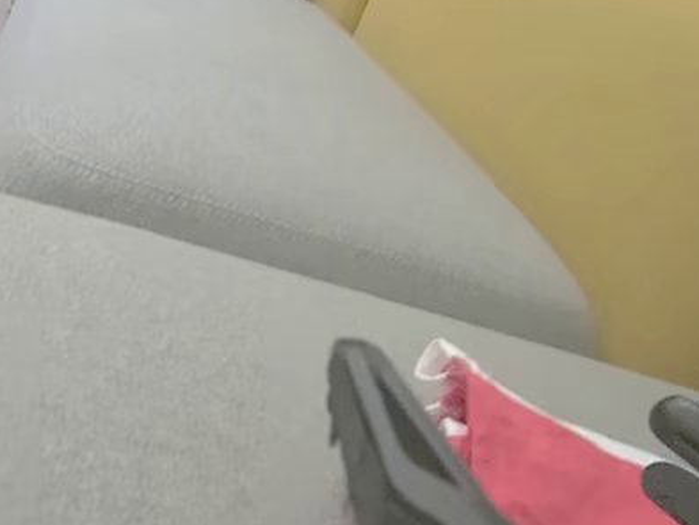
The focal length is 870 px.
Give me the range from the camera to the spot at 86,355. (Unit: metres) 0.332 metres.
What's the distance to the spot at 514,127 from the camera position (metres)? 1.124 metres.
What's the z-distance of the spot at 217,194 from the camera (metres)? 0.664 metres.
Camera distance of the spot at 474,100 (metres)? 1.229 metres.
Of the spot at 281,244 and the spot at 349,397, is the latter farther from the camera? Nope.
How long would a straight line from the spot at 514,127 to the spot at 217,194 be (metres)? 0.556 metres.
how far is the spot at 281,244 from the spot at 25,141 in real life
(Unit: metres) 0.211 metres.
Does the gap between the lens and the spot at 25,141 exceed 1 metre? Nope.
